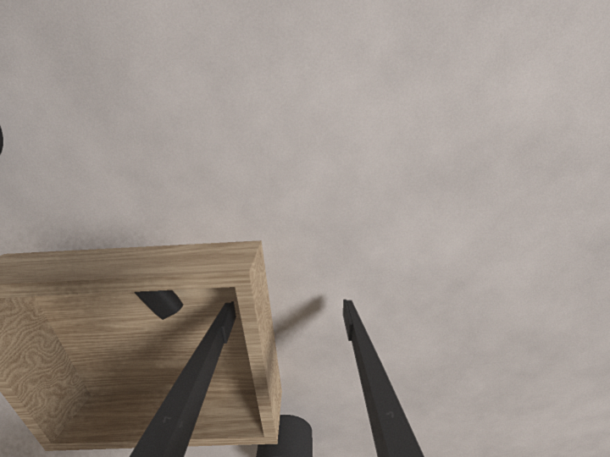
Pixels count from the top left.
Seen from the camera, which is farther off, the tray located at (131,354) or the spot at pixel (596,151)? I'd go with the tray located at (131,354).
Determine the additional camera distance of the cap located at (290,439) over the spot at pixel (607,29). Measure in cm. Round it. Approximately 8cm.
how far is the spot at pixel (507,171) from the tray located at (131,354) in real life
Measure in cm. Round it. Somewhere around 27cm.
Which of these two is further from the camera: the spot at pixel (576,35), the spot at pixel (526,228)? The spot at pixel (526,228) lies farther out.
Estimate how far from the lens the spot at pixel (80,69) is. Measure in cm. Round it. I'd say 12cm.
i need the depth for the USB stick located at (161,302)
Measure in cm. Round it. I'd say 15cm.
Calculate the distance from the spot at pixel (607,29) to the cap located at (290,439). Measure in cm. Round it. I get 31cm.
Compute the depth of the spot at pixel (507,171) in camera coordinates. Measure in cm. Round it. Depth: 13cm.
